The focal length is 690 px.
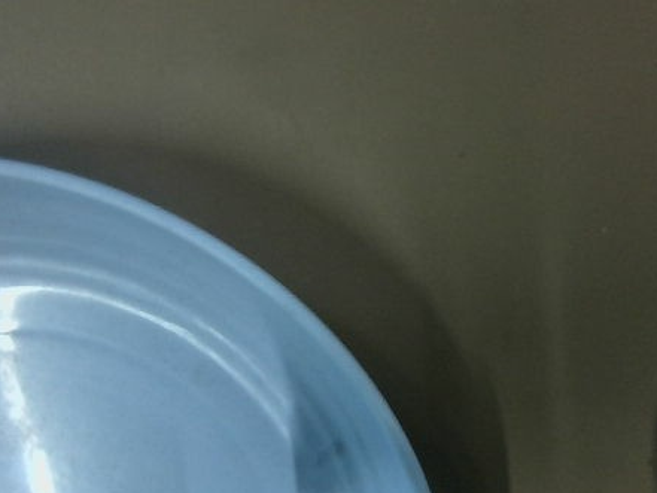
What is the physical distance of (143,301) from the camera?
6.15 inches

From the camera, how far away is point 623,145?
5.90 inches

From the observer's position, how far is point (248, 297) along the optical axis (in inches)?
5.70

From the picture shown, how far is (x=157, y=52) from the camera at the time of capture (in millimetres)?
155

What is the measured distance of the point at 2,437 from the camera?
16.8 cm

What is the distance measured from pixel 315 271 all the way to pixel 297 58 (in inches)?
1.84

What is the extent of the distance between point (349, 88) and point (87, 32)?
0.188 feet

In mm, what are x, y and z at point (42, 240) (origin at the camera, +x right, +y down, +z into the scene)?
(-60, -1, 151)

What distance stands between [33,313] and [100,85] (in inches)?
2.09

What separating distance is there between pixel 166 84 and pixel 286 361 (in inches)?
2.58

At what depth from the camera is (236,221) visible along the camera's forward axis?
6.27 inches

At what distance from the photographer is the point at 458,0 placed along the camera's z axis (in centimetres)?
14.8

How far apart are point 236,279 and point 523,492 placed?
0.09 meters

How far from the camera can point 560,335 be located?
15.7cm

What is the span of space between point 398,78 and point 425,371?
0.07m

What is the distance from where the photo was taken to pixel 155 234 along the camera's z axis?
14.3 cm

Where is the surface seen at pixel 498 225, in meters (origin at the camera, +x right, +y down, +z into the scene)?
(0.038, -0.005, 0.154)

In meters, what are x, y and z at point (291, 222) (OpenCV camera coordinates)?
(-0.008, -0.005, 0.158)
